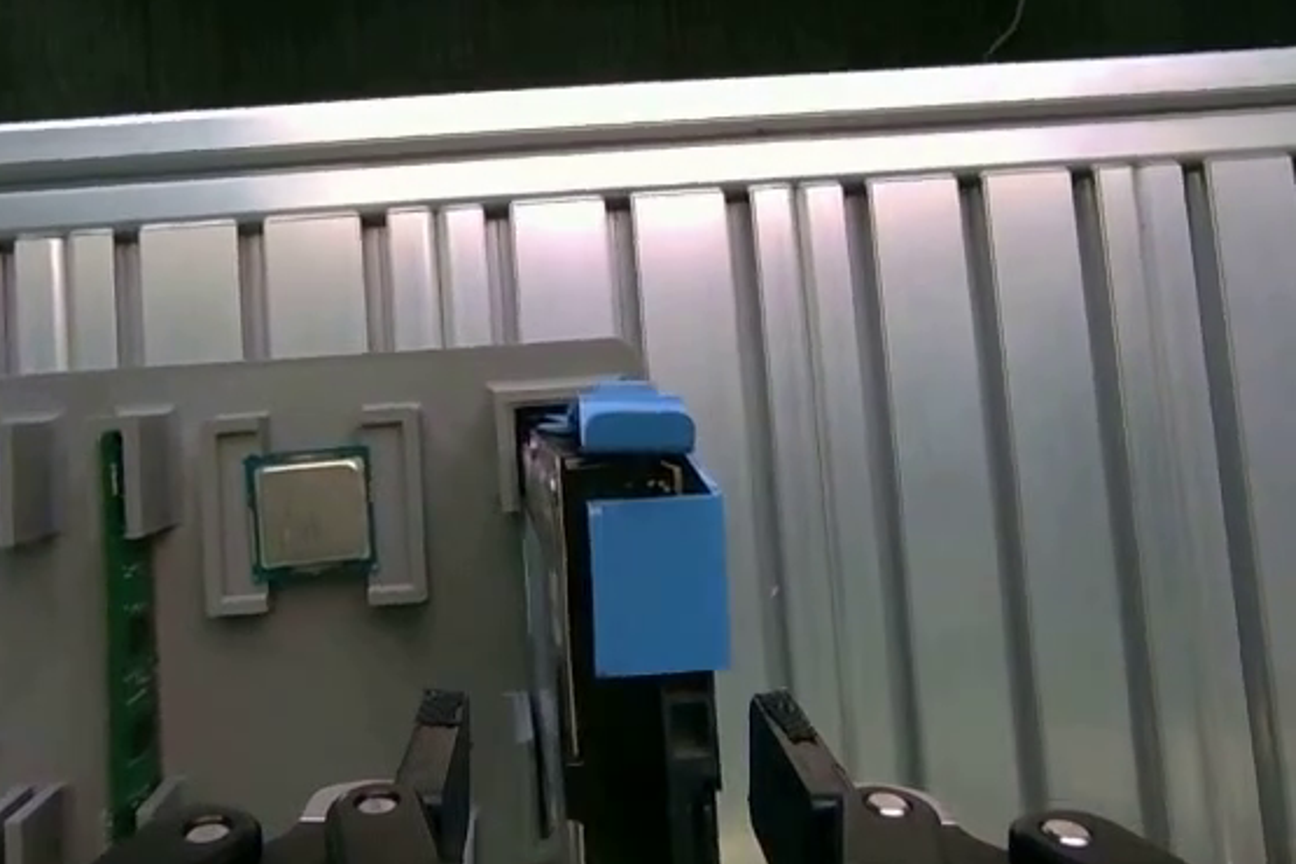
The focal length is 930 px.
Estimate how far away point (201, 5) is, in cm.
106.8
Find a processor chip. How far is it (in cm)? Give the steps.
Pixel: (307, 496)
Endpoints: (305, 454), (315, 570)
Span in the image = sqrt((315 - 305)^2 + (570 - 454)^2) = 116 px
Physical span ≈ 3.4 cm
Depth = focal length * physical span / span in the image = 930 * 3.4 / 116 = 27.3 cm
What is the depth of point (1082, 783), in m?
0.294
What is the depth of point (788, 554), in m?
0.294
